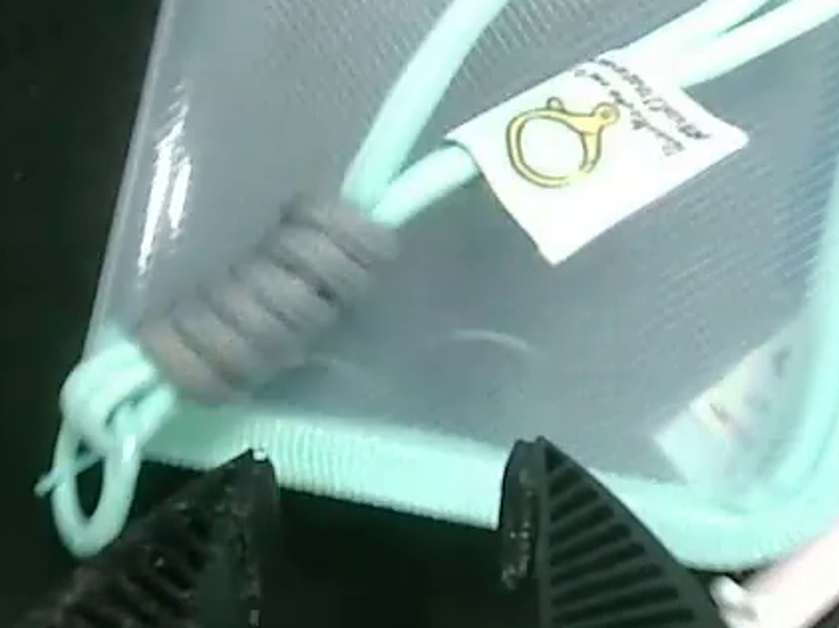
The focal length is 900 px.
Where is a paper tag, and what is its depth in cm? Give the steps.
Location: (587, 148)
Opposite edges: (501, 199), (677, 88)
Span in the image = √((677 - 501)² + (199 - 88)²) = 208 px
True span ≈ 3.5 cm
Distance from the camera = focal length × true span / span in the image = 900 × 3.5 / 208 = 15.1 cm
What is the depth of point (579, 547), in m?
0.105
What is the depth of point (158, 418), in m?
0.147
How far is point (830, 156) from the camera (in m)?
0.170
